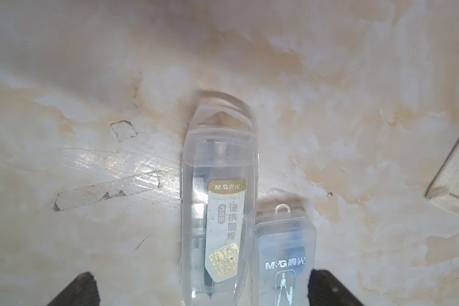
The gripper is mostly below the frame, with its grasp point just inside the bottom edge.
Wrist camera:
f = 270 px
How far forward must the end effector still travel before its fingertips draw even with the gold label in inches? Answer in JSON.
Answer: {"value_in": 2}
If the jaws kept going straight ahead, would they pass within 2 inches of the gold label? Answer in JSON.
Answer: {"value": true}
